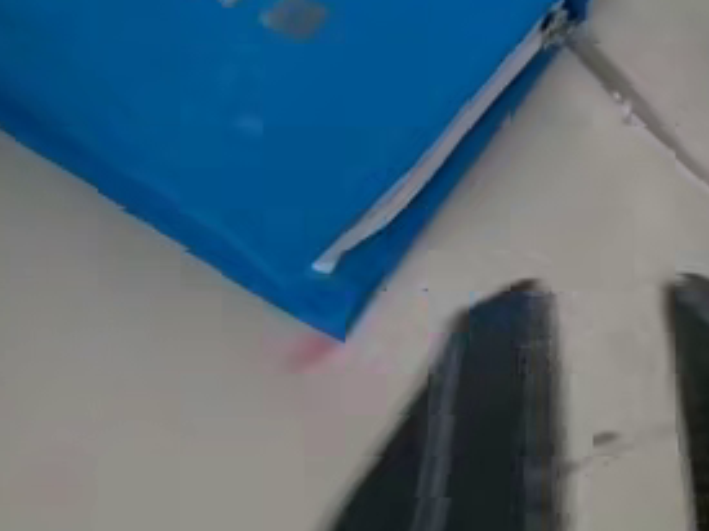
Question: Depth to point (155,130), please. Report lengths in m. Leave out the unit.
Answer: 0.177

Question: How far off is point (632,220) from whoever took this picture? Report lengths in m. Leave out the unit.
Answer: 0.178

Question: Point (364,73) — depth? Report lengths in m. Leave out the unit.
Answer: 0.178

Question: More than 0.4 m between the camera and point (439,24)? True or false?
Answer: false

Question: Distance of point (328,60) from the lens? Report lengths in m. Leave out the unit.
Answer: 0.180

